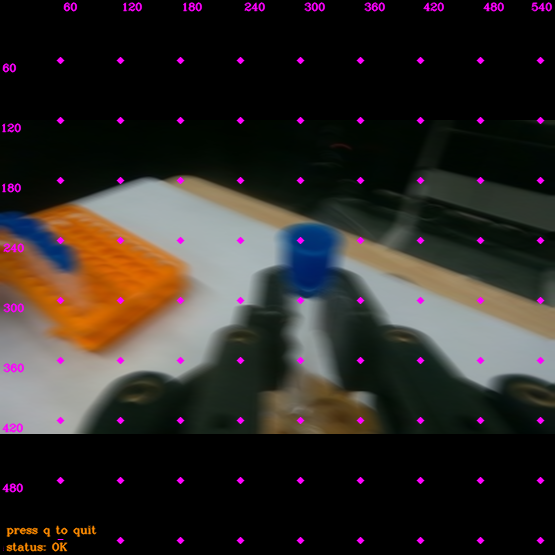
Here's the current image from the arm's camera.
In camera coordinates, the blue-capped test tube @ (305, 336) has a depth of 8.5cm.
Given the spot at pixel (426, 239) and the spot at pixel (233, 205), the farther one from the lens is the spot at pixel (426, 239).
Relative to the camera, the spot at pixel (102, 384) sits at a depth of 25.7cm.
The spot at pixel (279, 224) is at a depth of 52.8cm.
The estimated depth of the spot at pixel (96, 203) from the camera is 52.4cm.
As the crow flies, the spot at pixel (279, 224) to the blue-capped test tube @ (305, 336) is 45.8cm.
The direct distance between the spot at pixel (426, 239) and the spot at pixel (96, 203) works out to 166.3cm.
